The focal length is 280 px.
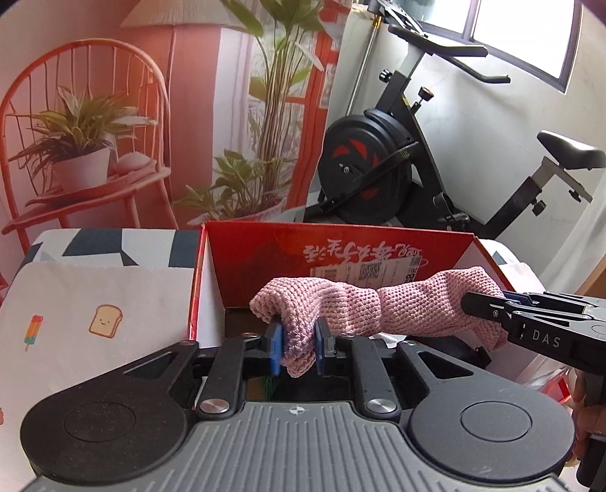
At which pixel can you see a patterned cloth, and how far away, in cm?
(94,302), 29.0 cm

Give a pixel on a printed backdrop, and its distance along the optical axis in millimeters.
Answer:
(170, 113), 538 millimeters

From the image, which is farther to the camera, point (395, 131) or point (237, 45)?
point (395, 131)

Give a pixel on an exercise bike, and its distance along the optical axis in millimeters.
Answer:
(398, 159), 929 millimeters

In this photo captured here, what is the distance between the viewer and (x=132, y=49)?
37.7cm

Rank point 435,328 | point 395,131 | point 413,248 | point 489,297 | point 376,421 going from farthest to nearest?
point 395,131 → point 413,248 → point 435,328 → point 489,297 → point 376,421

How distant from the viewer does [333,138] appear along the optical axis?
1.150m

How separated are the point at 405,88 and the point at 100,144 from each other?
0.957 metres

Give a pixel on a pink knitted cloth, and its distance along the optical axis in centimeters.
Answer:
(378,307), 21.5 centimeters

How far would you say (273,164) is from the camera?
2.704 ft

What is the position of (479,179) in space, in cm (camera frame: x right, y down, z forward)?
(75.0, -31.6, 96.5)

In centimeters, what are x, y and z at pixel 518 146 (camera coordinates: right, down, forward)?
(84.3, -41.9, 77.7)

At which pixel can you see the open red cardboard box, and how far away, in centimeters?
(341, 246), 27.3 centimeters

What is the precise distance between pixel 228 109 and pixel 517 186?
3.465ft

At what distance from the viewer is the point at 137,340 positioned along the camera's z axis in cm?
27.0

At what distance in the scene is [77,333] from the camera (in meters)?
0.252

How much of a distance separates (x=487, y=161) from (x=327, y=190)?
2.432 feet

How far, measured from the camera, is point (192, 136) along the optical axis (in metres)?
0.614

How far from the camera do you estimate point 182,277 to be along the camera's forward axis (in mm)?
349

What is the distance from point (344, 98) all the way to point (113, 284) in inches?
50.96

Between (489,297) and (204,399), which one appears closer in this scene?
(204,399)

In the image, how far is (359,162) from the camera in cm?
109.4
